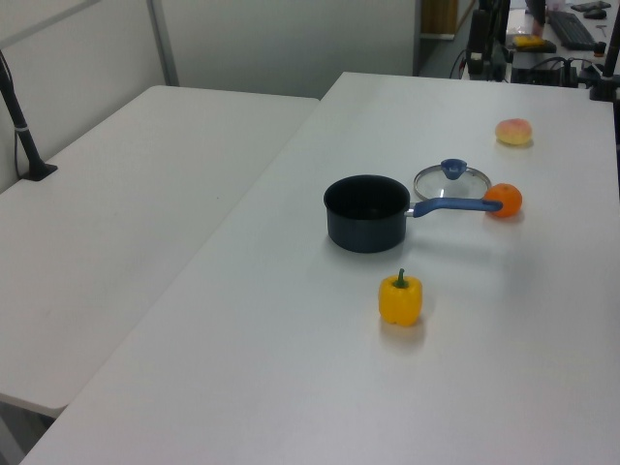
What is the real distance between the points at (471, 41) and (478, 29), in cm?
2.0
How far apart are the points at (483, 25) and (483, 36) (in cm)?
1.6
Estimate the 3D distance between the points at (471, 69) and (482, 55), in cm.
2.7
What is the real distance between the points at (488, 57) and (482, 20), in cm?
14.2
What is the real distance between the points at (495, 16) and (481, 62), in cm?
7.3
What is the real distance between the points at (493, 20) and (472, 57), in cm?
6.5
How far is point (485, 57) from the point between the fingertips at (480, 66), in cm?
4.4
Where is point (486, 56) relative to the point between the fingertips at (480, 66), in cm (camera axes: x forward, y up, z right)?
2.9, 2.5, 2.0
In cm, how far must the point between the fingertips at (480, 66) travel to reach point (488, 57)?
4.4
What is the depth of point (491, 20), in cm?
95.4
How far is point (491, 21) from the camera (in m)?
0.956
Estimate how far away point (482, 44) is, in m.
0.929
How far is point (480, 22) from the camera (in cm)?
91.9
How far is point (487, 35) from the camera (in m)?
0.950
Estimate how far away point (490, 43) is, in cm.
103.5
